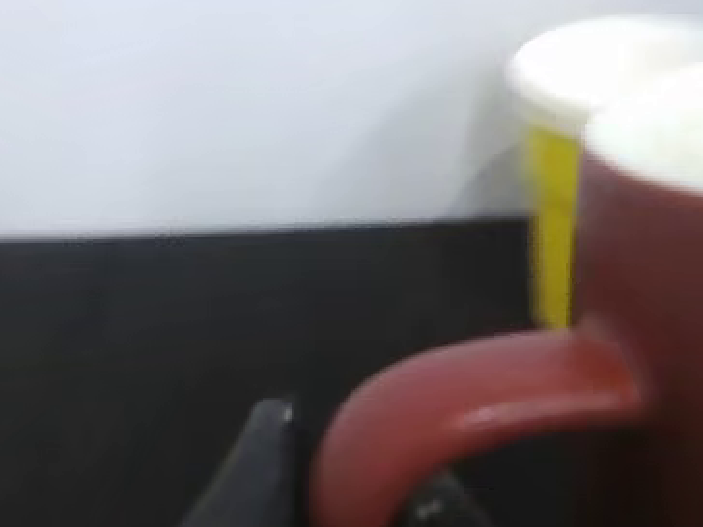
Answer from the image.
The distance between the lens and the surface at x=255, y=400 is 27.7 cm.
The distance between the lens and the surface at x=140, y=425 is 27.1 cm.
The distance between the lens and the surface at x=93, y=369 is 29.3 cm.
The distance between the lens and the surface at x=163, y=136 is 34.8 cm.
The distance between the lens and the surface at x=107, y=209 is 36.3 cm.
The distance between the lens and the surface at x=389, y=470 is 8.4 cm.
